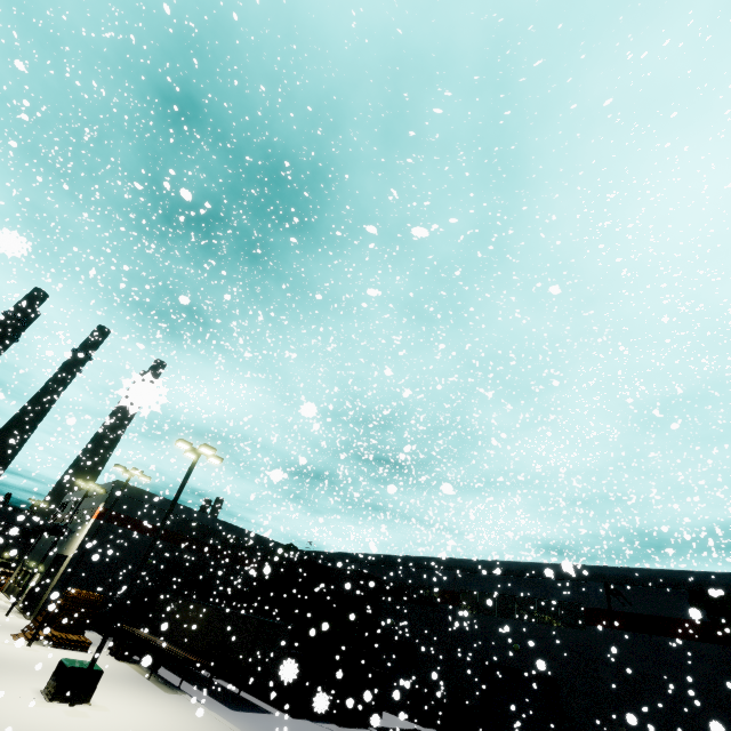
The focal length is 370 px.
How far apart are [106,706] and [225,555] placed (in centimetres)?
2662

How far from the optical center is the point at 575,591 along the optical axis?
24562 millimetres

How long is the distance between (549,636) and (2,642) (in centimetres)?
3178

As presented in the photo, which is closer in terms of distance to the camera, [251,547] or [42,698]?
[42,698]

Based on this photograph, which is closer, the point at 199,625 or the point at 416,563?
the point at 199,625

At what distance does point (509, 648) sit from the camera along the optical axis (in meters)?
25.2

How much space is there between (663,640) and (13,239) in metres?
31.1

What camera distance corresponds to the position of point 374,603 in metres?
27.3

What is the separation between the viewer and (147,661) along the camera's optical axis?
6188mm

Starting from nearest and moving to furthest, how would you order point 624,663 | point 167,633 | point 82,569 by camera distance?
point 624,663 < point 167,633 < point 82,569

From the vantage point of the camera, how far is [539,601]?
25.7m

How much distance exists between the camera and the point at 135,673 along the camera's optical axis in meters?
19.9

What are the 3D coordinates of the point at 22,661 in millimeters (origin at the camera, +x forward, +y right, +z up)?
(16688, -15671, -13533)

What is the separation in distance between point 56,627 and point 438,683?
84.6 ft

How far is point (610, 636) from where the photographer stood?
2202cm

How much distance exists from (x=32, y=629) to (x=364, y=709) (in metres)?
20.8

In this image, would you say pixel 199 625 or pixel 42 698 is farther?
pixel 199 625

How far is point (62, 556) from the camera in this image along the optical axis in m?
34.2

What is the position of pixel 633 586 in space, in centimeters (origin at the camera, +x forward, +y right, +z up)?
(2275, 1667, -1376)

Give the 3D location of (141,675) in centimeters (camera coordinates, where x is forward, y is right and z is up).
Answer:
(1973, -1212, -1674)

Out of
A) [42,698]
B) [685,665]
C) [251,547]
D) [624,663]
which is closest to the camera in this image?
[42,698]

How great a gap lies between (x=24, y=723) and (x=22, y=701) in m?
2.24

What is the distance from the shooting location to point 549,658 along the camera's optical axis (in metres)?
23.5
